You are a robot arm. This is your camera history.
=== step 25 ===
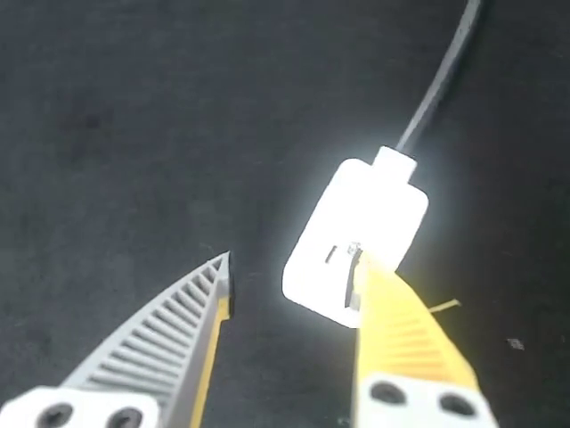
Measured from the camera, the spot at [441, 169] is thirteen centimetres away.
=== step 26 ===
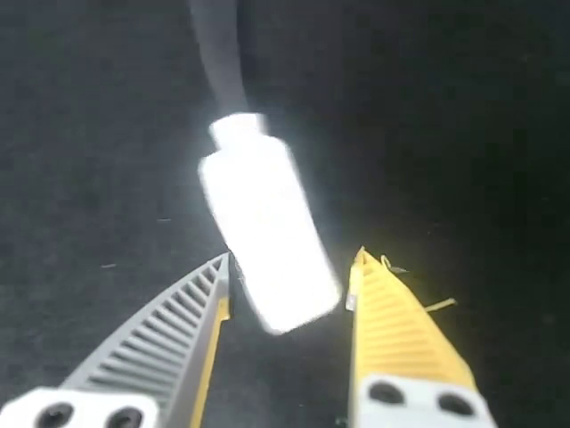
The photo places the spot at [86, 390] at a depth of seven centimetres.
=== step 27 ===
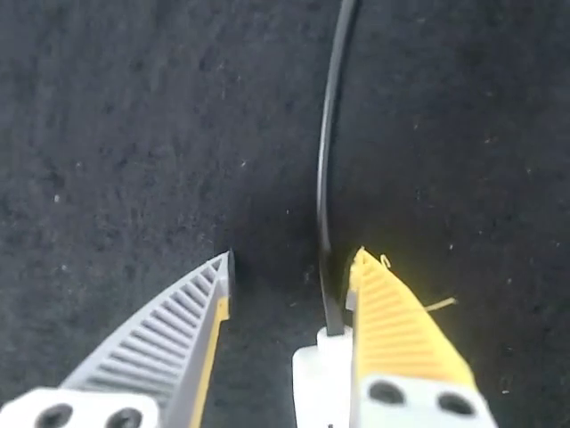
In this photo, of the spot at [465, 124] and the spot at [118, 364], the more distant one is the spot at [465, 124].
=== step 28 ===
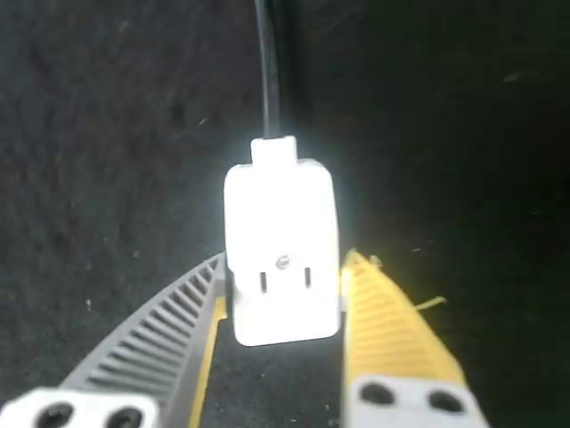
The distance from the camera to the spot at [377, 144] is twelve centimetres.
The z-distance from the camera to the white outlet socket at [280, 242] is eleven centimetres.
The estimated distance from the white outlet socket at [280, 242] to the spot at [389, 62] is six centimetres.
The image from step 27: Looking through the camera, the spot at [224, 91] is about ten centimetres away.
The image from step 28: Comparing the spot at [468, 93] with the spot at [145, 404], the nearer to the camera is the spot at [145, 404].
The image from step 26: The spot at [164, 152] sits twelve centimetres from the camera.
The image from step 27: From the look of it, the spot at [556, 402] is fifteen centimetres from the camera.
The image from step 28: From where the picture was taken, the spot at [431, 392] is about seven centimetres away.
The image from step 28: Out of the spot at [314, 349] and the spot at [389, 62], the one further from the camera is the spot at [314, 349].
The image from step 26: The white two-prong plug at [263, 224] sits eleven centimetres from the camera.
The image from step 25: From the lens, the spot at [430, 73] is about thirteen centimetres away.
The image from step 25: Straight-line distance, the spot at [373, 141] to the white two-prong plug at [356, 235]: three centimetres.
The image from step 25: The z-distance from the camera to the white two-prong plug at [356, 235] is twelve centimetres.
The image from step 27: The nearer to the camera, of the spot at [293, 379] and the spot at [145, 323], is the spot at [145, 323].
